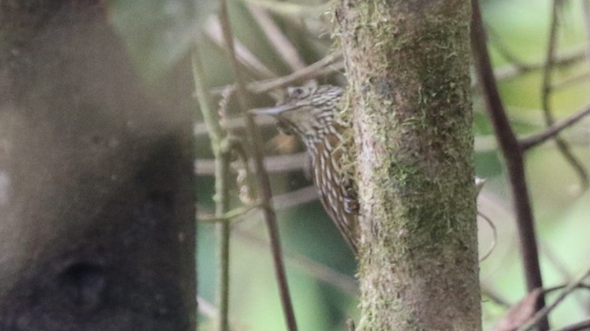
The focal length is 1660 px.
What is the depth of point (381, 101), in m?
0.802
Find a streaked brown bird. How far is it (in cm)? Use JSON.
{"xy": [324, 148], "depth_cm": 120.8}
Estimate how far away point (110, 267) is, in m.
0.669
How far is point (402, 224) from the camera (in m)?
0.802
